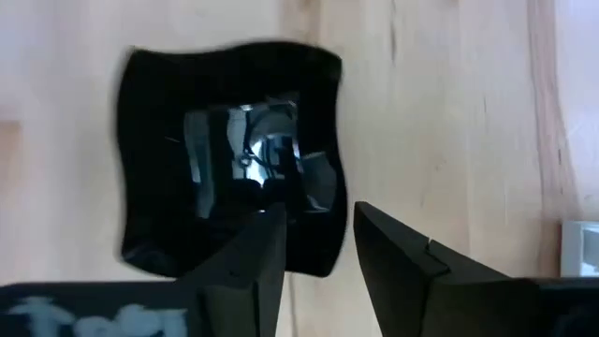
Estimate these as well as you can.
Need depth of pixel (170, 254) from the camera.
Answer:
143 mm.
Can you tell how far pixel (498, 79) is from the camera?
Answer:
145 mm.
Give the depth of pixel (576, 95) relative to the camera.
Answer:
143 mm.
